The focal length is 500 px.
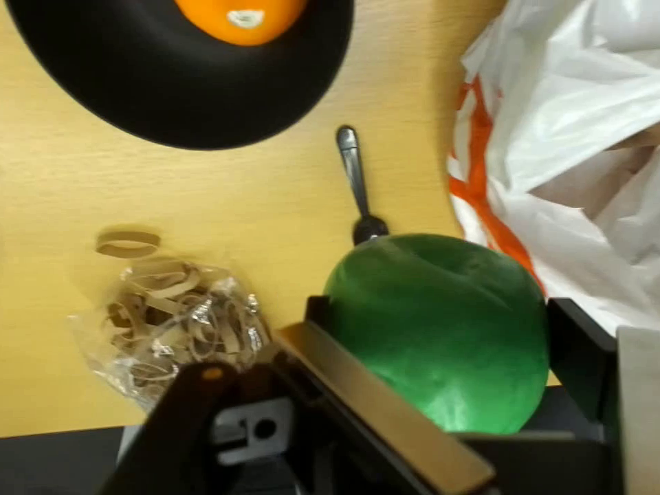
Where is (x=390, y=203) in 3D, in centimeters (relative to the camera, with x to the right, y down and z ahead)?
(5.5, -4.0, 46.0)

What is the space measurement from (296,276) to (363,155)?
168 millimetres

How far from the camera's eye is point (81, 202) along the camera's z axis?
0.444 metres

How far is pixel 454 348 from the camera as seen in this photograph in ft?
0.438

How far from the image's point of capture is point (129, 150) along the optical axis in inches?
16.00

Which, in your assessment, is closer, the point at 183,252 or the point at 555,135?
the point at 555,135

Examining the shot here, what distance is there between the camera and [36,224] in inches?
18.15

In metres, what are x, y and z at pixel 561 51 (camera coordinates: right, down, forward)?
(0.100, -0.084, 0.215)

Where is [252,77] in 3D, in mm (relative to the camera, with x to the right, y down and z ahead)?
(-50, -111, 330)

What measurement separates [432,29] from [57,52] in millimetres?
230

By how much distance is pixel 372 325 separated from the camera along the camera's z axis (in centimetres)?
13.9

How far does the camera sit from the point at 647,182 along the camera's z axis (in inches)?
14.64

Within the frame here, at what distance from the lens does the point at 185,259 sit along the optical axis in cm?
50.4

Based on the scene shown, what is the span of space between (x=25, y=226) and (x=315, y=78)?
0.323 metres

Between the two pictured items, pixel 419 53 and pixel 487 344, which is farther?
pixel 419 53

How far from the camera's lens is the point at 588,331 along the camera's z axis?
137 millimetres

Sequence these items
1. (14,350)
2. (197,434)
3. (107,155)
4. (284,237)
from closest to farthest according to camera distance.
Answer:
(197,434) → (107,155) → (284,237) → (14,350)

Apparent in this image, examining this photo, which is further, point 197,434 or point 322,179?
point 322,179

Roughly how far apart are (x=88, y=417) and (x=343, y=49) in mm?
700

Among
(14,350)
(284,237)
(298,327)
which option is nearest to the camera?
(298,327)

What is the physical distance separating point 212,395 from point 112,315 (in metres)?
0.466

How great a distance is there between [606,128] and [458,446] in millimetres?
206

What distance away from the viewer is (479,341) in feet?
0.444
